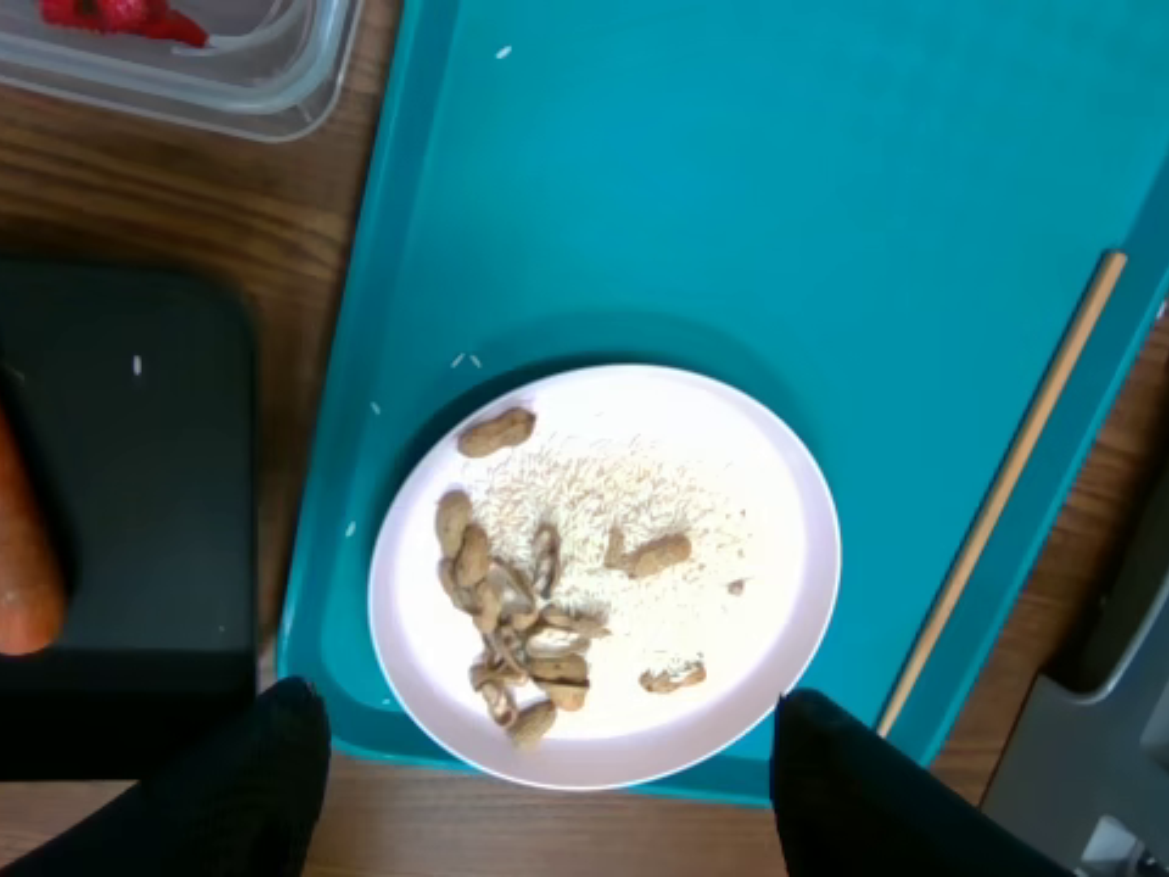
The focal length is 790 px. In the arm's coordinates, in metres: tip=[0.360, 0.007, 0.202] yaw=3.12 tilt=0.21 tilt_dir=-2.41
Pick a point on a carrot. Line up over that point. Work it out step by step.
Carrot: at (10, 576)
Spot straight below the gripper: (461, 361)
Offset right in the image ≈ -0.155 m
Offset up in the image ≈ -0.065 m
Image right, in the arm's axes = (cos(yaw), sin(yaw)) = (cos(3.12), sin(3.12)) = (-1.000, 0.022)
Image up, in the arm's axes = (-sin(yaw), cos(yaw)) = (-0.022, -1.000)
Move = offset right × image right + offset up × image up = -0.155 × (-1.000, 0.022) + (-0.065) × (-0.022, -1.000) = (0.156, 0.062) m
New position = tip + move = (0.360, 0.007) + (0.156, 0.062) = (0.516, 0.069) m
Length of the move = √(0.156² + 0.062²) = 0.168 m
Lined up before moving (within 0.02 m)? 0.168 ≥ 0.02, so no
